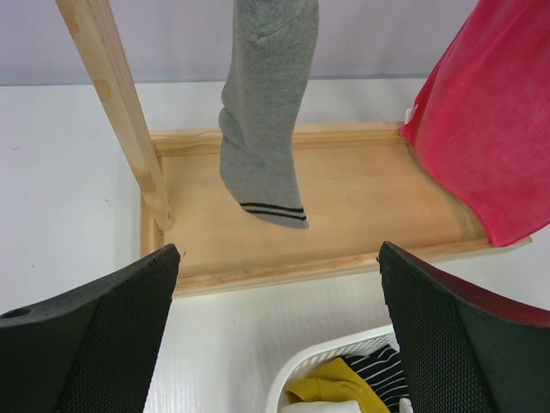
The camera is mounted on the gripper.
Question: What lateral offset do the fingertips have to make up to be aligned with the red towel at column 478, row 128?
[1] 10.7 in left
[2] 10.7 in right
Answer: [2] 10.7 in right

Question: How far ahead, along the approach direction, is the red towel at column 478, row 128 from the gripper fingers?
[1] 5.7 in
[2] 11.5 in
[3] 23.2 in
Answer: [2] 11.5 in

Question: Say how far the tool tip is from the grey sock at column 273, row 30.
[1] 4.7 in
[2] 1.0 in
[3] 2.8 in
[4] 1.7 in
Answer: [1] 4.7 in

